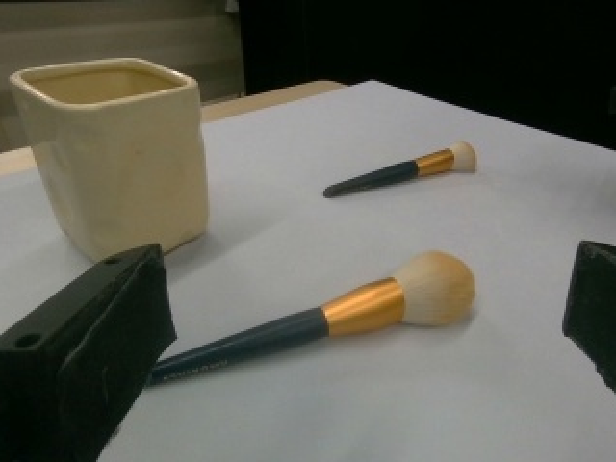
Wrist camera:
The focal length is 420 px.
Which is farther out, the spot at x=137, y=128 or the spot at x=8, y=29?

the spot at x=8, y=29

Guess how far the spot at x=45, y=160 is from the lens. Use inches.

about 9.7 in

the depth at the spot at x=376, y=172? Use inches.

about 15.0 in

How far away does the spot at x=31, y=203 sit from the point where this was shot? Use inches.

about 13.0 in

